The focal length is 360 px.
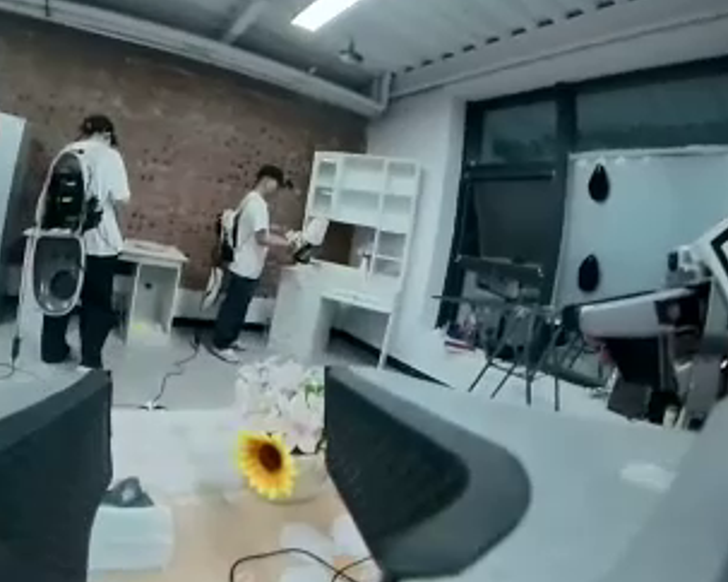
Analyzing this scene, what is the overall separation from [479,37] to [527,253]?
6.001 feet

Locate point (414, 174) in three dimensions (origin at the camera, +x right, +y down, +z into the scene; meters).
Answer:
(0.491, -1.025, 3.286)

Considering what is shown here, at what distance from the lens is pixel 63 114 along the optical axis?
78.05 inches

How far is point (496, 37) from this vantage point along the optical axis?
2.668 metres

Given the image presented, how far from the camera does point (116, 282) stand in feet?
8.369

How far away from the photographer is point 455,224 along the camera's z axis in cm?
354.1

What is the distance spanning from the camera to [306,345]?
3236 mm

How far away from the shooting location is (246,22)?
2241 millimetres

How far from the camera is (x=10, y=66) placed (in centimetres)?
155.6

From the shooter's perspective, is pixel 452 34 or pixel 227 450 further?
pixel 452 34

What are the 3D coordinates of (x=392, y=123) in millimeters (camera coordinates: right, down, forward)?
(392, -1764, 3766)

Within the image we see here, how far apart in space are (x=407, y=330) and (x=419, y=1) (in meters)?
2.781

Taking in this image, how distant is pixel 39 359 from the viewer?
167.7cm

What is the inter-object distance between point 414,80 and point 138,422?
3.798m

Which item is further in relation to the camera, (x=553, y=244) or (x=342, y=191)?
(x=342, y=191)

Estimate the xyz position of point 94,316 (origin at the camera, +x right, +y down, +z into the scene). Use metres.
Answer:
(-1.479, 0.225, 1.710)

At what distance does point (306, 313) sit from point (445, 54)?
269.2cm

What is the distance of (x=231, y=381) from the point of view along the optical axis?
8.084 feet

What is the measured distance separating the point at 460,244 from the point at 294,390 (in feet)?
10.550

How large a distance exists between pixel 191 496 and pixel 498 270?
3.143 meters

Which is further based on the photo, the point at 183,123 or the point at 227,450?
the point at 183,123

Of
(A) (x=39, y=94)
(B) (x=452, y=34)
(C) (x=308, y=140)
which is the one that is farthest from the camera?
(C) (x=308, y=140)

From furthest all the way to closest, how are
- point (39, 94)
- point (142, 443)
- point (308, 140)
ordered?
point (308, 140), point (39, 94), point (142, 443)
